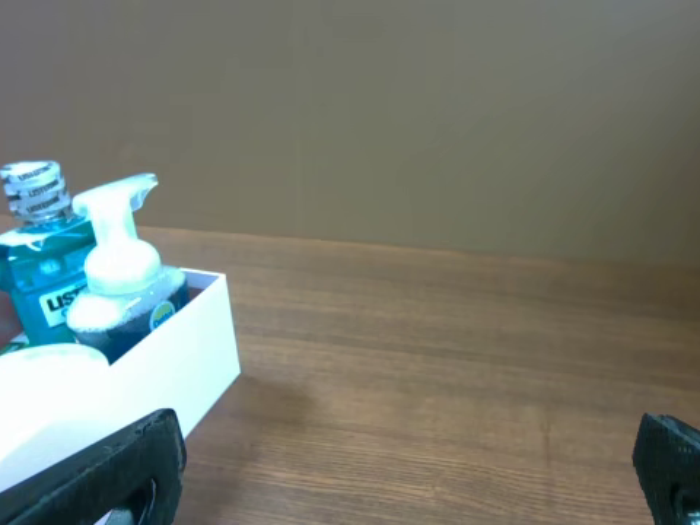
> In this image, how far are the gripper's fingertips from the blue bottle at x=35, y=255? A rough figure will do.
31 cm
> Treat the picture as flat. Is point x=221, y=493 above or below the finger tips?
below
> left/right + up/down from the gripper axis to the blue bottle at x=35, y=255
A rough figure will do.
left: 24 cm; down: 5 cm
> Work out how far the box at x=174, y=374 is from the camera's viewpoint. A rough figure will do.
31 cm
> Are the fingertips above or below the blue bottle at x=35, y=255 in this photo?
below
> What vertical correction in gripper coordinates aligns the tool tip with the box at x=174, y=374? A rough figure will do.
down: 12 cm
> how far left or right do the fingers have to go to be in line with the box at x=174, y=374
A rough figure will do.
left: 16 cm
